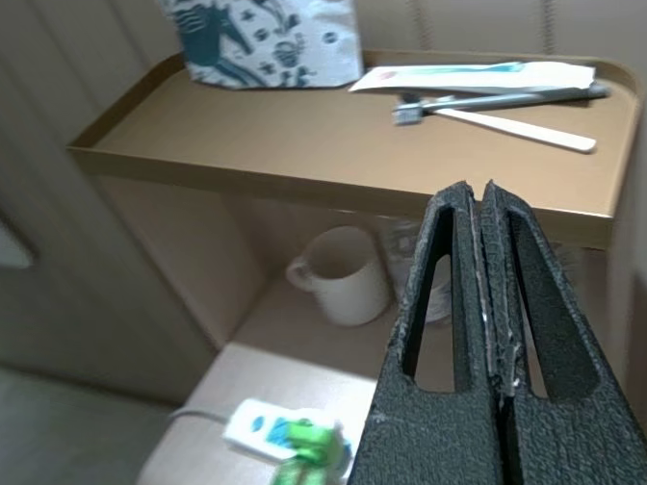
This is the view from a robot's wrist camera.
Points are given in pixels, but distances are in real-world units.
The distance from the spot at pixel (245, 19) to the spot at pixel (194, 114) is 4.0 inches.
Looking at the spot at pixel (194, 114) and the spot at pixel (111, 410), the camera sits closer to the spot at pixel (194, 114).
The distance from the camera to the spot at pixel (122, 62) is 30.6 inches.
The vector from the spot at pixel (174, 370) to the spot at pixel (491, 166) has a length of 47.9 inches.
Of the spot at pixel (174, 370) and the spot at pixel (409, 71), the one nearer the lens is the spot at pixel (409, 71).
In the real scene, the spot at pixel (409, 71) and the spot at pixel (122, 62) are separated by 15.6 inches, point to point.
